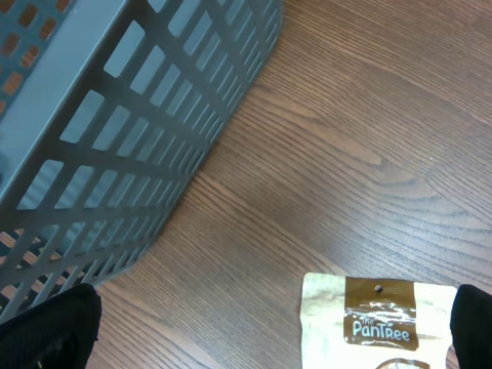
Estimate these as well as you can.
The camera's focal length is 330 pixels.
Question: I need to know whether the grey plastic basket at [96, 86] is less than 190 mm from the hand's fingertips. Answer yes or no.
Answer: yes

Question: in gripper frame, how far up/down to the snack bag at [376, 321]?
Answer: 199 mm down

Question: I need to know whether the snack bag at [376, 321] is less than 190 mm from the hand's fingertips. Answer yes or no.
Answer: no

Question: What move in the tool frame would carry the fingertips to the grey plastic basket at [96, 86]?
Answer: 76 mm to the left; 48 mm up; 77 mm forward

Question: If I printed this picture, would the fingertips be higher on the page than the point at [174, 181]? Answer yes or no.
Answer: no

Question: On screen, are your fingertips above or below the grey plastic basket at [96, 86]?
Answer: below

